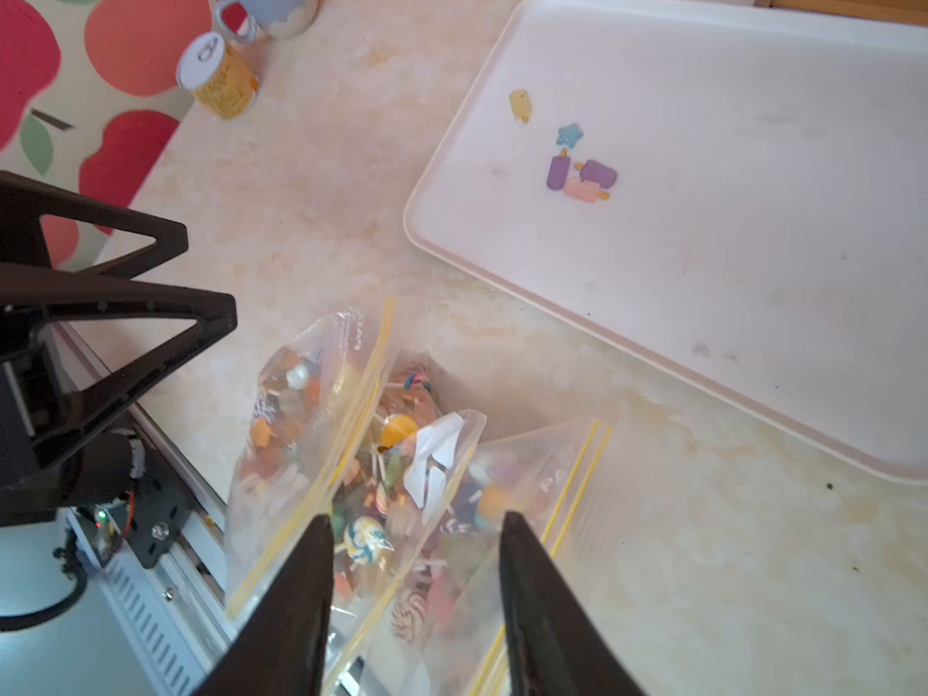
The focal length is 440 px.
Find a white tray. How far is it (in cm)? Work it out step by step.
Position in the image: (803, 257)
Endpoints: (673, 373), (846, 19)
Apparent size = sqrt((846 - 673)**2 + (373 - 19)**2) = 394 px
Physical size ~ 27.1 cm
Distance from the camera = focal length * physical size / apparent size = 440 * 27.1 / 394 = 30.3 cm
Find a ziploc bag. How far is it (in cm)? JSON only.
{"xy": [310, 377], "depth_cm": 30.5}
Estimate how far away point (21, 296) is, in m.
0.14
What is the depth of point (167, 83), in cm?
63.1
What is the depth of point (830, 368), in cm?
26.6
